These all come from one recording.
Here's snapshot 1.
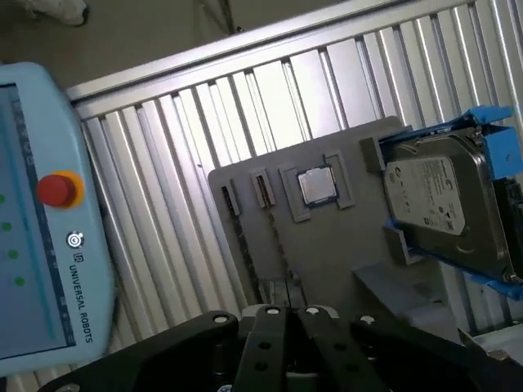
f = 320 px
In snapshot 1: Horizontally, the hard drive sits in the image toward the right.
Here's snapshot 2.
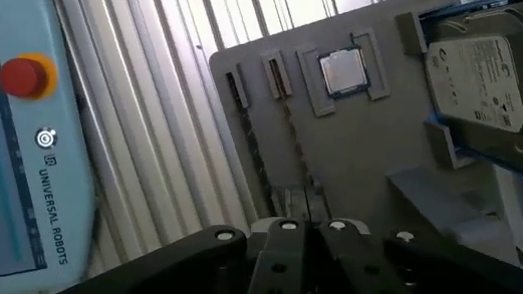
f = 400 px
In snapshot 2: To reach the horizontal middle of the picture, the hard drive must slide left.
